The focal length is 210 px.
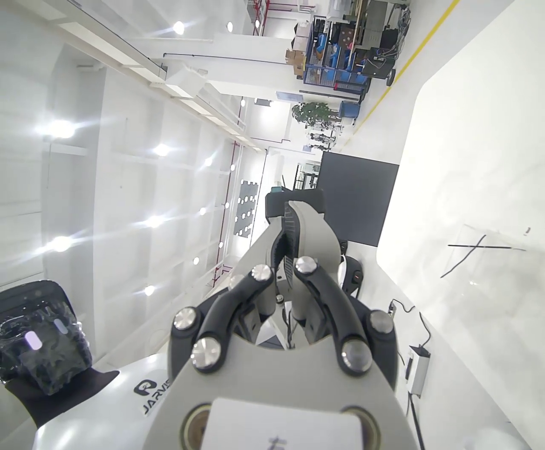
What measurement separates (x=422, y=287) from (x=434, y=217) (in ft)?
0.494

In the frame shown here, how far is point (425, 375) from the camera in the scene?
1.143m

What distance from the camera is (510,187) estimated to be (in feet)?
0.906

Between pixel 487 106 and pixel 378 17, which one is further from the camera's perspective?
pixel 378 17

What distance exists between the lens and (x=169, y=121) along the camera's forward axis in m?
3.702

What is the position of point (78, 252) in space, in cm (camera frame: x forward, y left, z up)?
(266.4, 297.8, -55.9)

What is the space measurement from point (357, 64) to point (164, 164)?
3967 mm

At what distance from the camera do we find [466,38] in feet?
4.799

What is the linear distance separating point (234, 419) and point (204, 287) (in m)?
6.854

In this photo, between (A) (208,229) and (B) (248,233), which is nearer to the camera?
(A) (208,229)

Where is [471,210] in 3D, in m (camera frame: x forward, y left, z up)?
(0.344, -0.321, 0.004)

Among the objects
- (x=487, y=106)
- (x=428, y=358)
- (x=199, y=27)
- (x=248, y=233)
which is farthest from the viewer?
(x=248, y=233)

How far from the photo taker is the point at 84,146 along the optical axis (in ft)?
8.128

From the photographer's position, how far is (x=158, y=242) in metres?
4.072

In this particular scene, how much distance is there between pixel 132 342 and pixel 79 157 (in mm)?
3675

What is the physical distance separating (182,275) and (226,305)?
229.95 inches

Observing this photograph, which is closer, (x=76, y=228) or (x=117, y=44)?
(x=117, y=44)

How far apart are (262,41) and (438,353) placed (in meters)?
4.974

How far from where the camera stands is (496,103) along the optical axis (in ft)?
1.062

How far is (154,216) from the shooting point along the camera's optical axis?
12.573 ft

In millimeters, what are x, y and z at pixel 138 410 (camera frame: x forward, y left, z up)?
(282, 233, -313)

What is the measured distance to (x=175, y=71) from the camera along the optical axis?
3.041 m

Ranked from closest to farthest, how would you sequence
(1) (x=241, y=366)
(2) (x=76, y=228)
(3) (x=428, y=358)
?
(1) (x=241, y=366) < (3) (x=428, y=358) < (2) (x=76, y=228)
